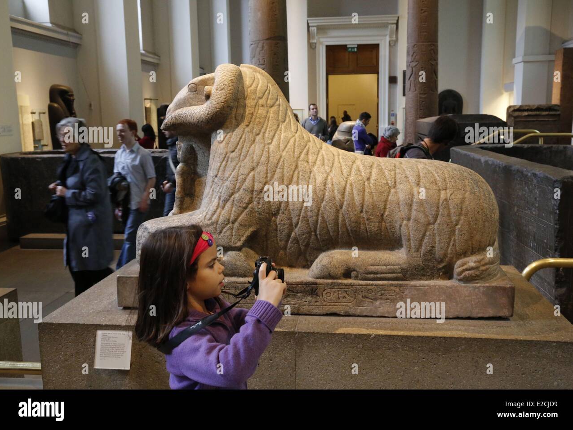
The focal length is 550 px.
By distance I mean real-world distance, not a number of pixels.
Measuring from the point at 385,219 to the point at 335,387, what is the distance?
0.83 metres

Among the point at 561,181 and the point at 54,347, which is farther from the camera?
the point at 561,181

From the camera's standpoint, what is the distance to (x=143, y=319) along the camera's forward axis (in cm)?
166

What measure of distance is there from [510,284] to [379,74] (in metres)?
15.3

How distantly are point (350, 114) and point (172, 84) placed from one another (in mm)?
6452

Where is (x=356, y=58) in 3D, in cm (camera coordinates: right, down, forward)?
(224, -501, 1745)

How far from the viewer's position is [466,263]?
2583 mm

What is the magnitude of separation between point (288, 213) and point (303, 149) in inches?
13.8

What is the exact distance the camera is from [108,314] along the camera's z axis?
2753 mm

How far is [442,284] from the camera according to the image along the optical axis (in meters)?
2.61

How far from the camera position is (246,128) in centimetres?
274

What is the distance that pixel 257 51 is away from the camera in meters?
7.74

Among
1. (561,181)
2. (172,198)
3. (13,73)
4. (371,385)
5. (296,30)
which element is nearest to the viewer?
(371,385)

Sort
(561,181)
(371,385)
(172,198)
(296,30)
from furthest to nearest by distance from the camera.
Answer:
1. (296,30)
2. (172,198)
3. (561,181)
4. (371,385)

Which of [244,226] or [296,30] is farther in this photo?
[296,30]

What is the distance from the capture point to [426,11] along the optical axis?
31.4ft

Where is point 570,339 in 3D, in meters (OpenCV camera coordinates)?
(1.23, 0.54, 2.36)

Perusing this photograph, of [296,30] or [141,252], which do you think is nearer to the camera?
[141,252]

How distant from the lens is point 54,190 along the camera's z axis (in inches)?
152

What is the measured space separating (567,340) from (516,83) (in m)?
14.7

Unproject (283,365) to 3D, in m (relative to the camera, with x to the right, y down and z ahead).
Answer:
(-0.01, 0.71, 2.58)

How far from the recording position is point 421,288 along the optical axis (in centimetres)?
262

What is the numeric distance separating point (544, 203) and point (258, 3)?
5.50 metres
